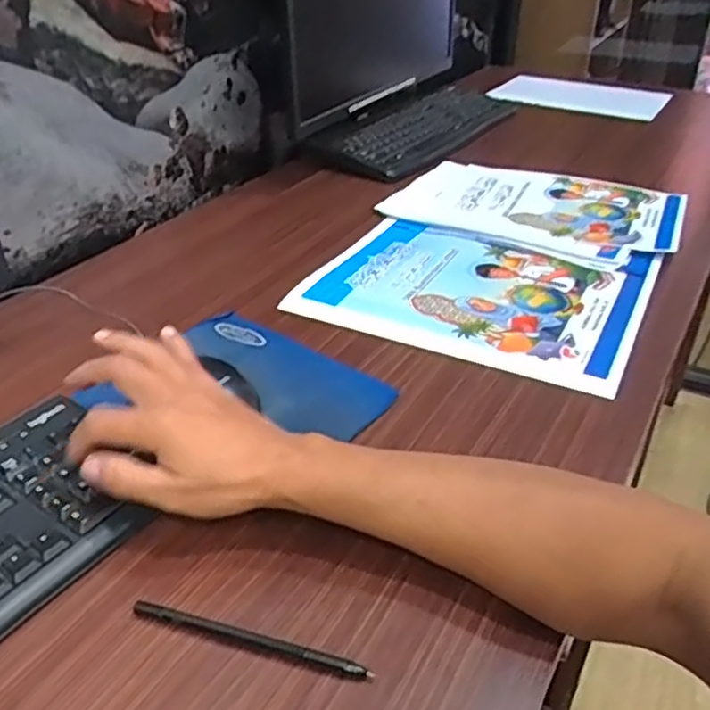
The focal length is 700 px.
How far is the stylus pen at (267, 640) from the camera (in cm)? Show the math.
Edges: (134, 605), (373, 675)
Actual span across the view ≈ 13.6 cm
Apparent span = sqrt((373 - 134)^2 + (675 - 605)^2) = 249 px
Depth = focal length * actual span / apparent span = 700 * 13.6 / 249 = 38.2 cm
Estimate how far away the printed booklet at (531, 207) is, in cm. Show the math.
Edges: (385, 199), (677, 250)
Actual span across the view ≈ 38.1 cm
Apparent span = sqrt((677 - 385)^2 + (250 - 199)^2) = 296 px
Depth = focal length * actual span / apparent span = 700 * 38.1 / 296 = 90.1 cm
